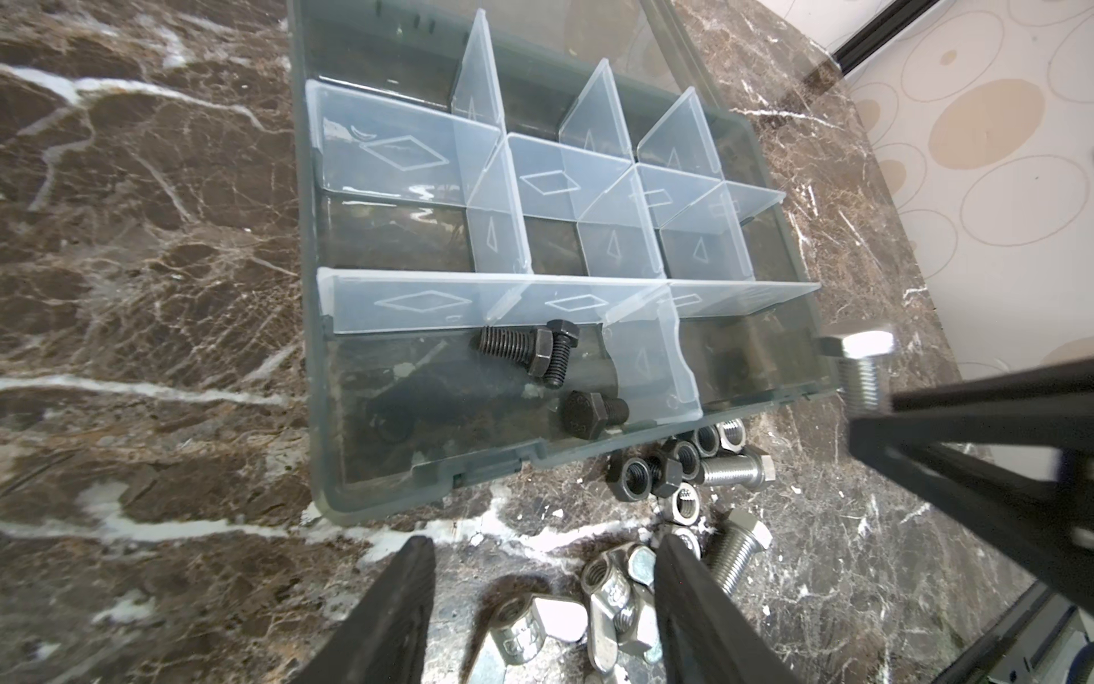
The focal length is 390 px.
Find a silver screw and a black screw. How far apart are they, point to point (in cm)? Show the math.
Silver screw: pixel (746, 533), depth ≈ 21.7 cm
Black screw: pixel (564, 329), depth ≈ 19.6 cm
Difference across the image ≈ 15.0 cm
Depth difference = 21.7 - 19.6 = 2.1 cm
Total distance = √(difference across the image² + depth difference²) = √(15.0² + 2.1²) = 15.1 cm
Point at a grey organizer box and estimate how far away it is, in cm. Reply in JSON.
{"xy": [412, 153], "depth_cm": 16.5}
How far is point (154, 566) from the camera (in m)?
0.122
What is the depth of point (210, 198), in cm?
15.7
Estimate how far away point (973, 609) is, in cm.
34.4
